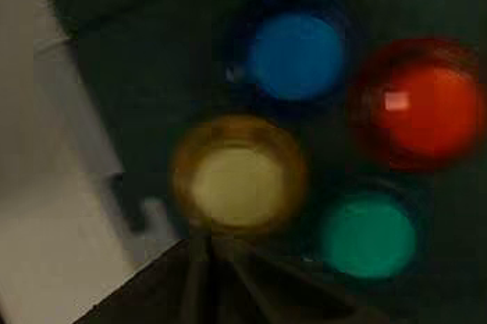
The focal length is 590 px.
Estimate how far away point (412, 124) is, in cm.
13.5
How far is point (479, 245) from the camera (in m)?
0.15
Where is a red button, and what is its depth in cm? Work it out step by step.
Position in the image: (432, 111)
Edges: (398, 41), (437, 169)
Apparent span = √((437 - 398)² + (169 - 41)²) = 134 px
Actual span ≈ 3.2 cm
Distance = focal length × actual span / apparent span = 590 × 3.2 / 134 = 14.1 cm
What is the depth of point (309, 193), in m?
0.15
